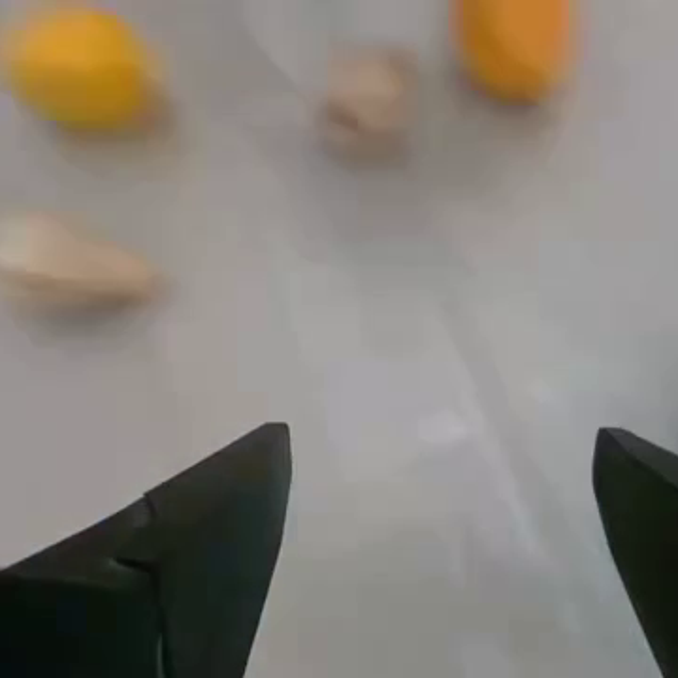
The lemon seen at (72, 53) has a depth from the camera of 25 cm.
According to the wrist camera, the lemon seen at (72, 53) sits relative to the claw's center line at 8 cm up.
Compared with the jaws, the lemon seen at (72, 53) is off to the left.
